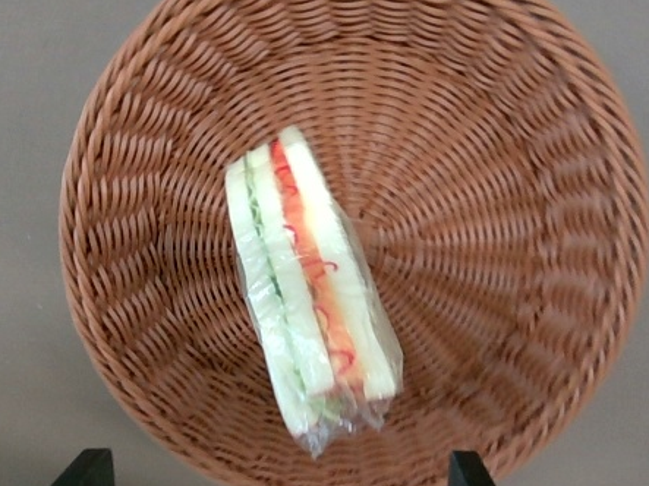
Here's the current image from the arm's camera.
- L/R offset from the fingertips to the reddish-brown basket located at x=468, y=129: 8.9cm right.
- Vertical end effector aim correction toward the reddish-brown basket located at x=468, y=129 (wrist cam): Up.
